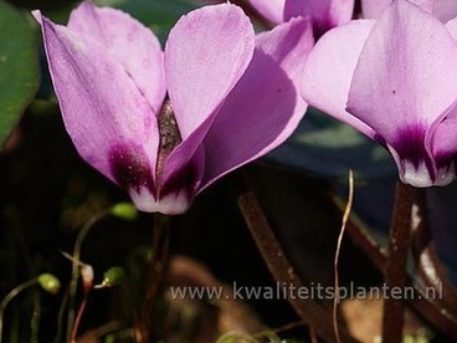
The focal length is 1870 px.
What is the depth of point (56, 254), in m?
0.218
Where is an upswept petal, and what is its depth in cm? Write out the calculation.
Pixel: (103, 111)
Opposite edges: (36, 11), (153, 198)
Apparent size = sqrt((153 - 36)**2 + (198 - 11)**2) = 221 px
Physical size ~ 2.0 cm
Depth = focal length * physical size / apparent size = 1870 * 2.0 / 221 = 16.9 cm
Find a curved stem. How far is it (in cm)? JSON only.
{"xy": [396, 274], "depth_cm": 18.0}
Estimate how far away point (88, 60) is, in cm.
16.9
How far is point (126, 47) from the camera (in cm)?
17.5
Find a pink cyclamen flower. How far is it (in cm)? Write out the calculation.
Pixel: (198, 88)
Opposite edges: (58, 98), (299, 96)
Apparent size = sqrt((299 - 58)**2 + (98 - 96)**2) = 241 px
Physical size ~ 2.2 cm
Depth = focal length * physical size / apparent size = 1870 * 2.2 / 241 = 17.1 cm
